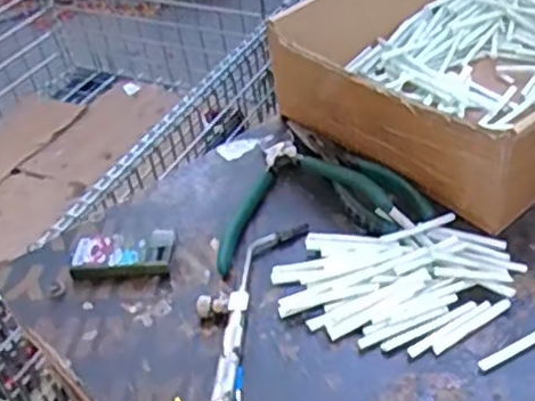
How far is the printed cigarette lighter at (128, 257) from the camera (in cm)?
49.9
